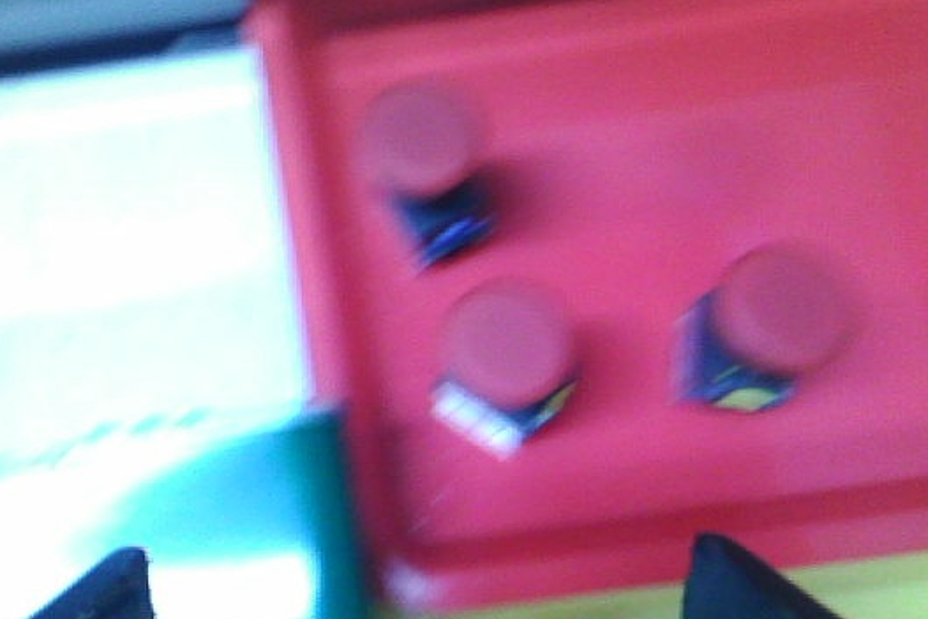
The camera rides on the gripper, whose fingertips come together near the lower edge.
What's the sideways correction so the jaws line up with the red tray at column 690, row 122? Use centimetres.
right: 10.1 centimetres

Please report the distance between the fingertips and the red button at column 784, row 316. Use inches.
around 6.6 inches

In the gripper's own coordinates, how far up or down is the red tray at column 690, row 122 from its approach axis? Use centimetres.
up: 4.2 centimetres

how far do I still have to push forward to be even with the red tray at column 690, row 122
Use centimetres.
around 25.4 centimetres

